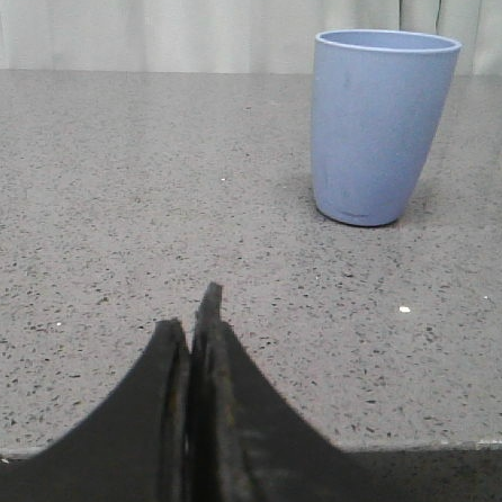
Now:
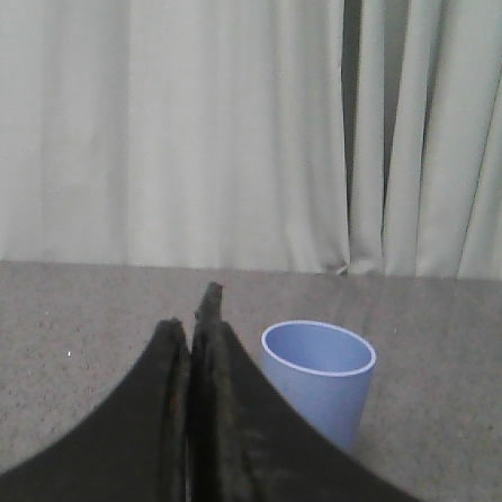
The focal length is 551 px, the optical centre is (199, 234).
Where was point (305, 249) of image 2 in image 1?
hidden
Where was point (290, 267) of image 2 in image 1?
hidden
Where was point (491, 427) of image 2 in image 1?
out of view
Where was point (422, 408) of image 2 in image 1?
[494, 165]
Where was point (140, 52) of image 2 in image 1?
out of view
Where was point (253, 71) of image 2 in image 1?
out of view
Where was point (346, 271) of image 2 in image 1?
hidden
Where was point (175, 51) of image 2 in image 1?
out of view
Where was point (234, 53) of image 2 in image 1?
out of view
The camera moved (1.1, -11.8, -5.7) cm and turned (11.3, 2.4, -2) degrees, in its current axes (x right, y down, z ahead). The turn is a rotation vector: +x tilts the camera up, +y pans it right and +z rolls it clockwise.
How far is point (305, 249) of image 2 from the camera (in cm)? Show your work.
Match in image 1: hidden, so can't triangulate
Estimated depth ~ 85.6 cm
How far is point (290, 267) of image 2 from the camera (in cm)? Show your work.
Match in image 1: hidden, so can't triangulate
Estimated depth ~ 86.2 cm
